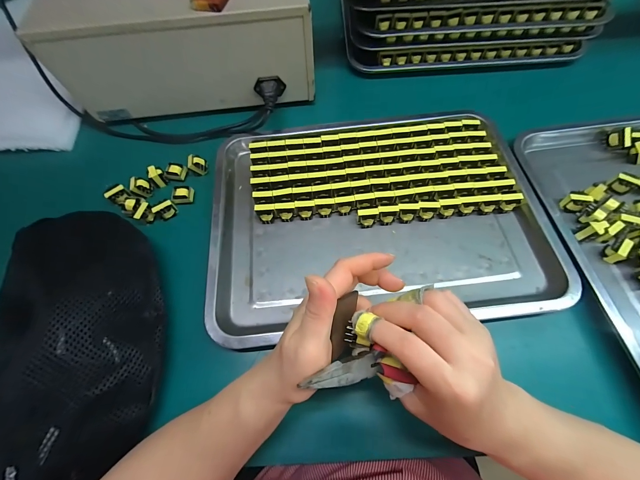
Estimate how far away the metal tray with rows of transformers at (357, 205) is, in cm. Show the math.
Opposite edges: (205, 320), (580, 276)
True size ≈ 47.2 cm
Apparent size = √((580 − 205)² + (320 − 276)²) = 378 px
Focal length ≈ 280 px
Distance from the camera = focal length × true size ÷ apparent size = 280 × 47.2 ÷ 378 = 35.0 cm
